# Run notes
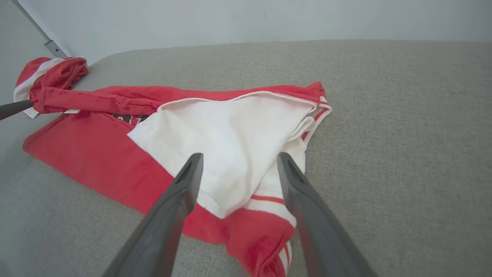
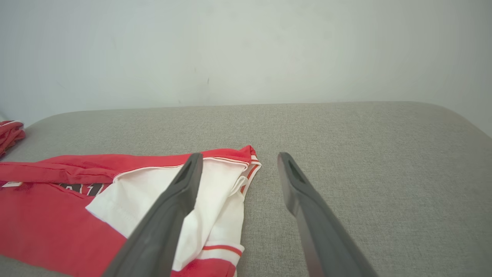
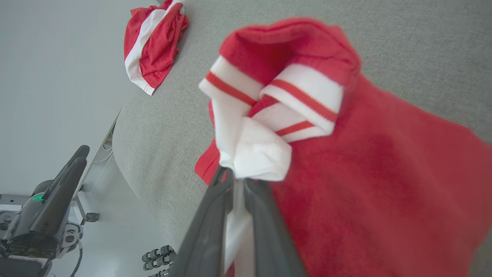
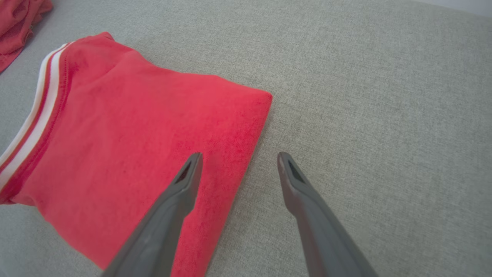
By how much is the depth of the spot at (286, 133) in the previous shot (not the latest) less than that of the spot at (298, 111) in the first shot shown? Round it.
7 centimetres
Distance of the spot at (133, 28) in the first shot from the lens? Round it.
64 centimetres
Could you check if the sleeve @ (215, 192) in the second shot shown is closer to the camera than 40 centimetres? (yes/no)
yes
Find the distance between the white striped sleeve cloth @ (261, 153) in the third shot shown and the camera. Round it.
8 centimetres
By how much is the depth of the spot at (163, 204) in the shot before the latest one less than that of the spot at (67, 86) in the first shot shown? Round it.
11 centimetres
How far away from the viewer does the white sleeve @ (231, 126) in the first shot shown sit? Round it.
15 centimetres
